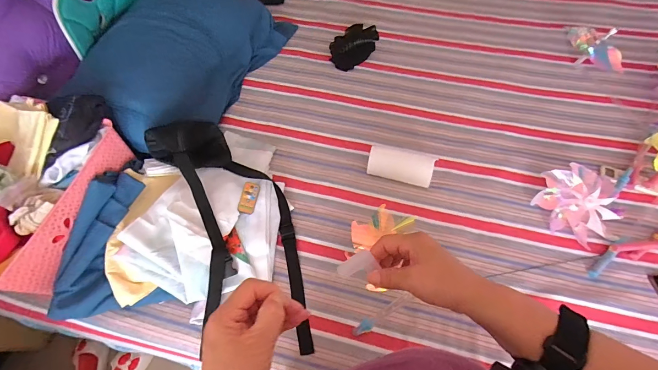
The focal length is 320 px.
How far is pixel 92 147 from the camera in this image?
721 millimetres

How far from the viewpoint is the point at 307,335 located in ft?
2.358

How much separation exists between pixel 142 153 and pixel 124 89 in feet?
0.548

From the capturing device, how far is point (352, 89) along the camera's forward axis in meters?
1.079

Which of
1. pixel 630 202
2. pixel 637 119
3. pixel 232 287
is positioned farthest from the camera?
pixel 637 119

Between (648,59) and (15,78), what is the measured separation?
1.733 metres

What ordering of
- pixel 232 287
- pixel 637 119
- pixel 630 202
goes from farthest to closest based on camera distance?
pixel 637 119, pixel 630 202, pixel 232 287

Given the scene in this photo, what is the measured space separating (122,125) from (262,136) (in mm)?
358

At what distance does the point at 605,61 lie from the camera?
98.1cm

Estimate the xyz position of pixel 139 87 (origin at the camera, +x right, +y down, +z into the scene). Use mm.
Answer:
(-497, -256, 845)

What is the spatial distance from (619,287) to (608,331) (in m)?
0.107

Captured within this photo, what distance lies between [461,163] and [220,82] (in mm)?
769

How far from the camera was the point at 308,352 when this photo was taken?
706 millimetres

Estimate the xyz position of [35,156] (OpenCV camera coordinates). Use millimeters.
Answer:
(-621, -60, 682)

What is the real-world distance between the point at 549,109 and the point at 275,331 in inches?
42.67

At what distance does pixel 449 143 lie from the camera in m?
0.958

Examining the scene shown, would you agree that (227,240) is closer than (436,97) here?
Yes

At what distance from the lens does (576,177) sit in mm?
818

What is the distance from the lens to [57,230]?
67.7 cm

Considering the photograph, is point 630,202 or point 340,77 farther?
point 340,77

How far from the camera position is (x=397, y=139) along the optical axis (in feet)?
3.170

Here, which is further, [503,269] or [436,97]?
[436,97]

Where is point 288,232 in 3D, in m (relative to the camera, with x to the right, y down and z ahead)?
(-0.104, 0.121, 0.821)
